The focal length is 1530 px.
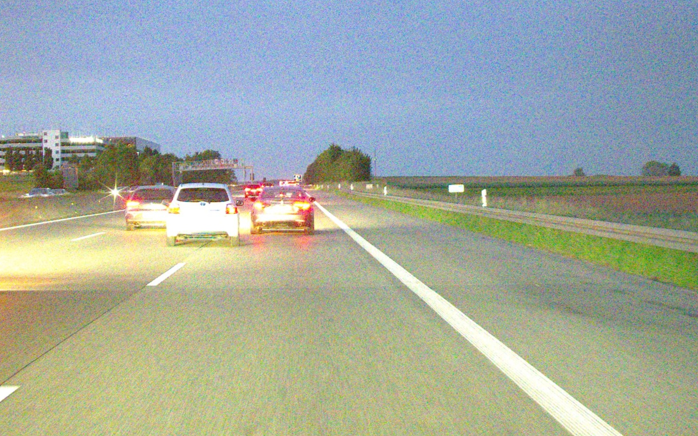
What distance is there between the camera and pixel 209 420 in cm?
968

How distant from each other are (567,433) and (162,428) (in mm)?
2450

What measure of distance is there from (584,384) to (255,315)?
642cm

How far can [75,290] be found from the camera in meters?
20.8

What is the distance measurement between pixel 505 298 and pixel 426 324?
12.1 feet

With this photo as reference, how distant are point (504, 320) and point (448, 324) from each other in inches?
35.0

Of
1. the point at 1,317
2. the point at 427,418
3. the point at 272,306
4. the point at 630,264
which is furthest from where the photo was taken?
the point at 630,264

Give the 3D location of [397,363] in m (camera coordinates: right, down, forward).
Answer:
(0.41, 1.21, 12.86)

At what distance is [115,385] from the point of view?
36.9ft

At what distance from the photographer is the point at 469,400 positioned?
10.7 m

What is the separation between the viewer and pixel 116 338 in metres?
14.5

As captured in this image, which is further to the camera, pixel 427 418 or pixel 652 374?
pixel 652 374

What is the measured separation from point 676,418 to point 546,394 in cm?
124

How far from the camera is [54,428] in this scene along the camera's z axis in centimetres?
930

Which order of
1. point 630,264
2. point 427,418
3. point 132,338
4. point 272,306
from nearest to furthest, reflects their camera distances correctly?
1. point 427,418
2. point 132,338
3. point 272,306
4. point 630,264

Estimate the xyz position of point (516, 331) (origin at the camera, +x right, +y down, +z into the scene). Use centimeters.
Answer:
(168, 114, 1550)

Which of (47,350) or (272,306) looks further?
(272,306)

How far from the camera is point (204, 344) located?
14.3 m

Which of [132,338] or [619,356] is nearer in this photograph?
[619,356]

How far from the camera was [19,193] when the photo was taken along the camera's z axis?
64471 mm

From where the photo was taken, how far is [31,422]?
9425mm

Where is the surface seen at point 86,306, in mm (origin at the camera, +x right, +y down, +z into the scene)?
(-3123, 1048, 18138)

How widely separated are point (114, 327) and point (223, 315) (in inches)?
72.3
